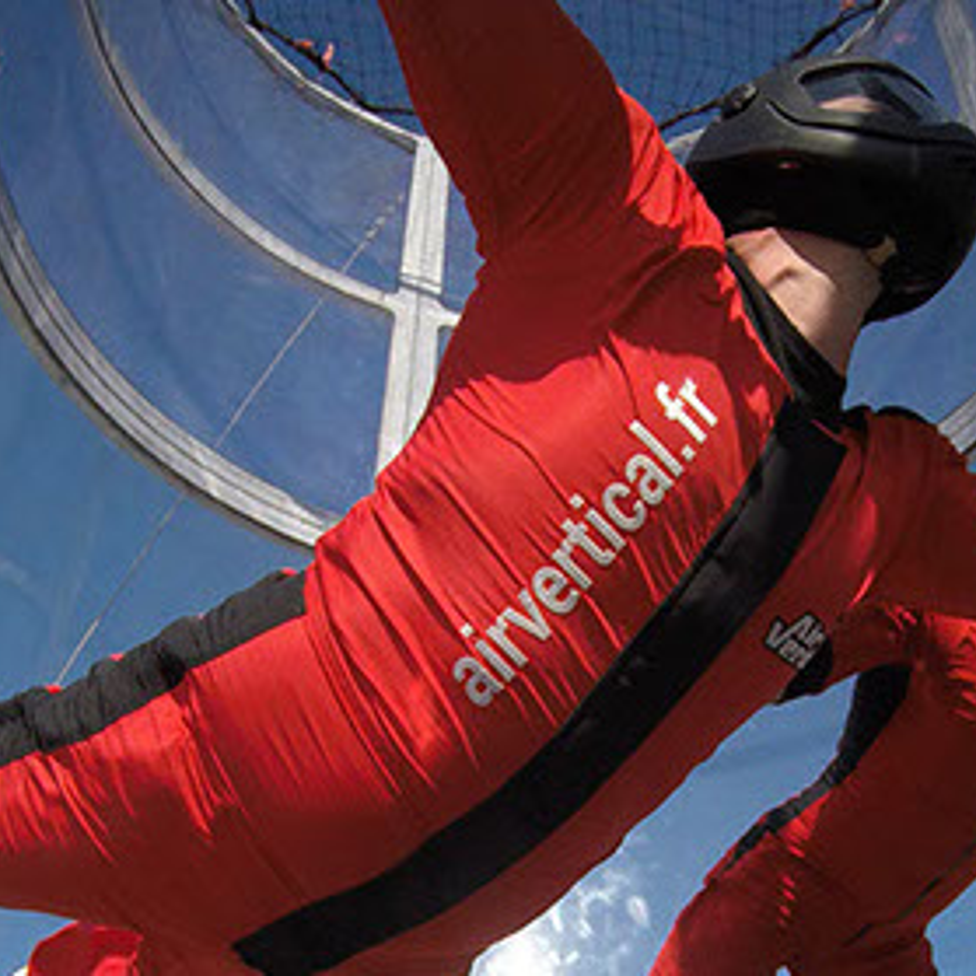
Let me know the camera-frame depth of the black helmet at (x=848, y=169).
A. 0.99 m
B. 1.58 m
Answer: B.
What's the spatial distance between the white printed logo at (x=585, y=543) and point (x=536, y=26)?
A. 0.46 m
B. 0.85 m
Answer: A.
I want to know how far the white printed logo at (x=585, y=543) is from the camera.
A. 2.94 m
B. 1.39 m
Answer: B.
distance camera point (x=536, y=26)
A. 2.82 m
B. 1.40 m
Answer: B.
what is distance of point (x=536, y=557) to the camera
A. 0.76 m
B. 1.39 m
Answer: B.
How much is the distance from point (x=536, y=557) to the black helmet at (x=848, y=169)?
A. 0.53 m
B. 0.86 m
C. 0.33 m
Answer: A.
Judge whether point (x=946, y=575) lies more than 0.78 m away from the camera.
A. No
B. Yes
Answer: B.
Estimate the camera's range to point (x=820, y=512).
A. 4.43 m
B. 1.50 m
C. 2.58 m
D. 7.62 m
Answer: B.
